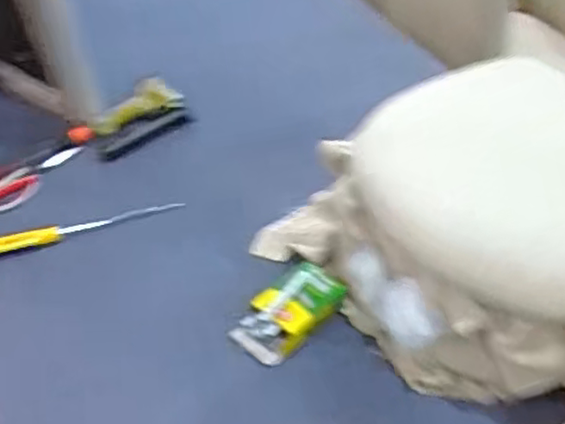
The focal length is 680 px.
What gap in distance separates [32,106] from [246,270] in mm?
601

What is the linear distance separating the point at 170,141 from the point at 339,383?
0.540 m

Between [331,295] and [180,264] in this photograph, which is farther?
[180,264]

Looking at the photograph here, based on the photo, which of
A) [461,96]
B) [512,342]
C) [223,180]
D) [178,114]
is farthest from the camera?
[178,114]

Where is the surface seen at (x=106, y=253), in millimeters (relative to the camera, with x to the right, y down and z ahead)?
(-272, 64, 1055)

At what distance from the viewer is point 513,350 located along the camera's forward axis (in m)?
0.767

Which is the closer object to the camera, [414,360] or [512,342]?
[512,342]

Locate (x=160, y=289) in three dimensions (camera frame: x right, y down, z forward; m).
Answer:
(-0.184, 0.117, 1.033)

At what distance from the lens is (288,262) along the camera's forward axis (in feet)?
3.318

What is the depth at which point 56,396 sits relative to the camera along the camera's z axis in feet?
3.180

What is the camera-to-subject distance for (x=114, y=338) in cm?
100.8

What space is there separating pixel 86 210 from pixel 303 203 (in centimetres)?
34.8

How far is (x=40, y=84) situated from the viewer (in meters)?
1.329

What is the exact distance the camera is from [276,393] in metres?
0.894

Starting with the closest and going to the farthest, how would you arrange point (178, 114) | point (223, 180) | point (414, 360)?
1. point (414, 360)
2. point (223, 180)
3. point (178, 114)

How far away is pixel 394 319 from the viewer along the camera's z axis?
0.831m

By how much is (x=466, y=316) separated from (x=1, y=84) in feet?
3.367

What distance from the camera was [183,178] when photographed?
3.694ft

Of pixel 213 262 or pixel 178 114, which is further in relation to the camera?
pixel 178 114

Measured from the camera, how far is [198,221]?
109.5cm

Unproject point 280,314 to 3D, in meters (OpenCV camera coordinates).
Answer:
(-0.003, 0.136, 0.907)

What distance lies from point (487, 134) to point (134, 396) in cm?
61.5

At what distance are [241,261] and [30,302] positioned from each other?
0.317m
